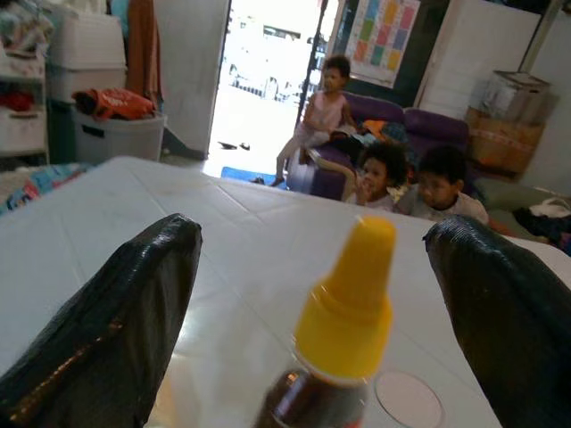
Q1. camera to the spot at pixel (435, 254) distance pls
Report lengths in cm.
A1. About 9.7 centimetres.

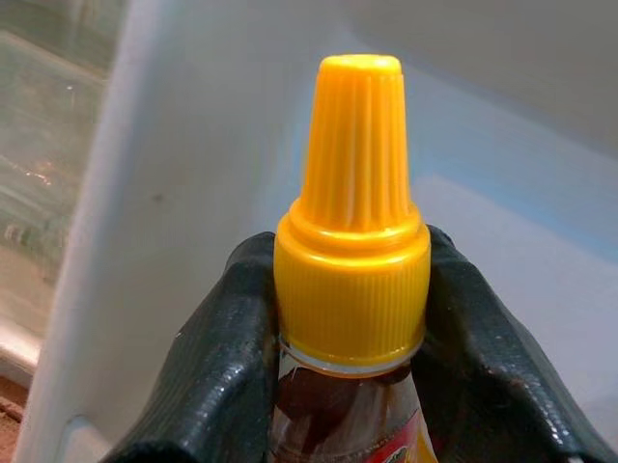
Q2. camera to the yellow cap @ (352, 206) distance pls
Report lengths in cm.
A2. About 5.9 centimetres.

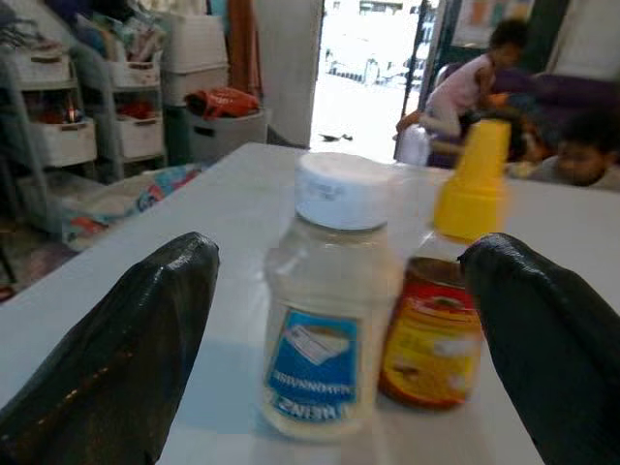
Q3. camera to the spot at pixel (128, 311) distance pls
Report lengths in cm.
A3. About 6.5 centimetres.

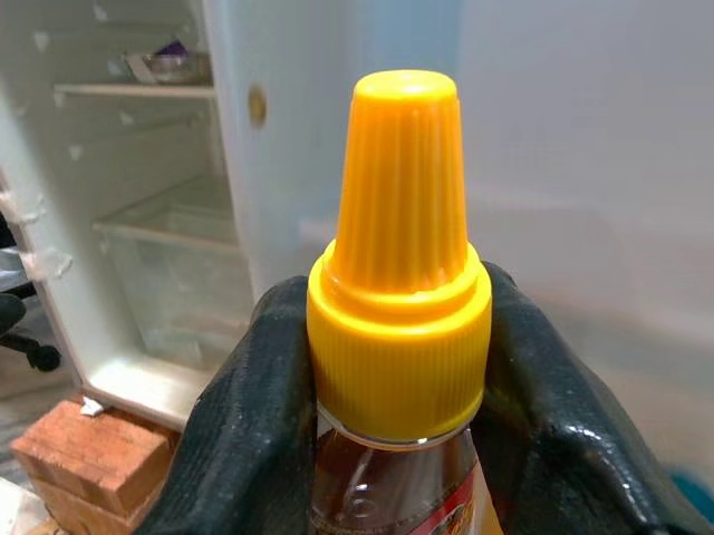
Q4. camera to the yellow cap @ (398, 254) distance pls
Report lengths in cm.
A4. About 5.9 centimetres.

